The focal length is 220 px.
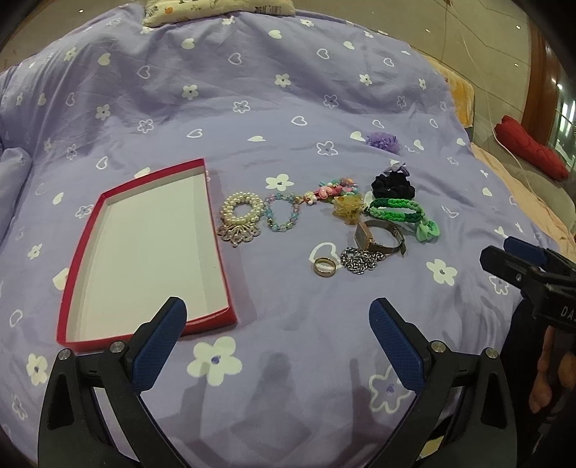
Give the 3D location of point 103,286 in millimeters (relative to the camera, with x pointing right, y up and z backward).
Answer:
(-216, -61, -208)

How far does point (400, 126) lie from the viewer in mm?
537

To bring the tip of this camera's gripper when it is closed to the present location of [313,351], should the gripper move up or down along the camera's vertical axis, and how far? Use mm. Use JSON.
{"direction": "down", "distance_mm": 53}

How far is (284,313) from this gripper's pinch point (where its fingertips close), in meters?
0.060

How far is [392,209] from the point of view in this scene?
0.291 meters

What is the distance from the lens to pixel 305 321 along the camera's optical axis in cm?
17.6

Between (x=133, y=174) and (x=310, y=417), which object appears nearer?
(x=310, y=417)

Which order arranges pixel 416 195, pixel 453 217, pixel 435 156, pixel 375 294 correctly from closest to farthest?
pixel 375 294 → pixel 453 217 → pixel 416 195 → pixel 435 156

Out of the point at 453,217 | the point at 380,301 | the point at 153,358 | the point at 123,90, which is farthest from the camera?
the point at 123,90

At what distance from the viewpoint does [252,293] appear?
202mm

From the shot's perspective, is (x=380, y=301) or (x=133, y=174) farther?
(x=133, y=174)

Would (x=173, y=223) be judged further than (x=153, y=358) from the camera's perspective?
Yes

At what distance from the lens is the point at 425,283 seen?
0.190 m

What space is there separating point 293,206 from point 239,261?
10.9cm

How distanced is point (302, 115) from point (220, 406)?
57.7 cm

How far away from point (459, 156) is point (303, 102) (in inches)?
21.77

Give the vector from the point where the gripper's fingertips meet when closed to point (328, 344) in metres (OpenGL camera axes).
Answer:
(0.040, -0.049, -0.027)

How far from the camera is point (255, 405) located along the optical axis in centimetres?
12.0

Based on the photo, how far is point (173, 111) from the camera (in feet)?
1.441

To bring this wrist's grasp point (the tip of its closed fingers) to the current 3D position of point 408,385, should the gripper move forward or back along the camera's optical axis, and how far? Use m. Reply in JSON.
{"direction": "back", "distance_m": 0.069}

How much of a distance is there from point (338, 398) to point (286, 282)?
0.386 feet

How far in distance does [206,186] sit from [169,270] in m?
0.158

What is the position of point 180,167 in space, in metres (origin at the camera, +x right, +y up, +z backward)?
(-0.167, 0.120, -0.343)

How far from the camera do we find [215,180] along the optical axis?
345mm

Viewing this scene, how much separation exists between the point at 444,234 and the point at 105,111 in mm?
744

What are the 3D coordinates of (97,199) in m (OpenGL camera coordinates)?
(-0.352, 0.073, -0.322)

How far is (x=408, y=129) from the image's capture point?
53.6cm
